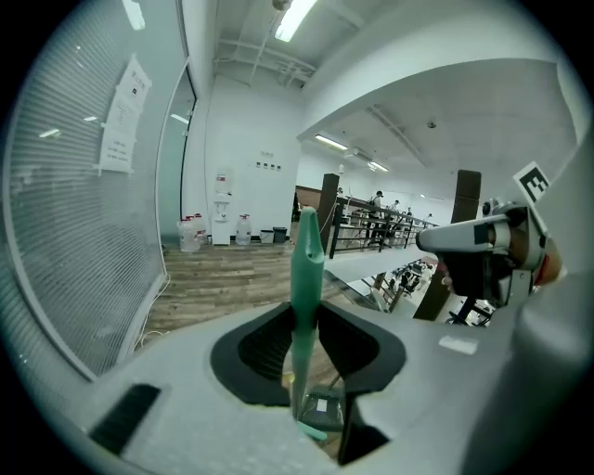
[request] If I drew a straight line from the handle at pixel 305,268 to point 237,207, how long would it be? Reply in plain English.
[reply] About 2.63 m.
[request] Guess how far the handle at pixel 305,268 is from the lens. Reply in plain English.
[reply] That's 0.09 m.
[request] how far away is point 254,208 from the camera in this shot
Reply in plain English.
[reply] 2.56 m.
[request] Now determine: point 237,207 or point 351,299, which is farther from the camera? Reply in plain English.
[reply] Point 237,207 is further away.
[request] Point 398,169 is how far from the camera? Reply in plain English.
[reply] That's 4.94 m.
[request] Report the point-to-point distance between point 254,208 and point 250,186. Reply in plain English.
[reply] About 0.42 m, straight-line.
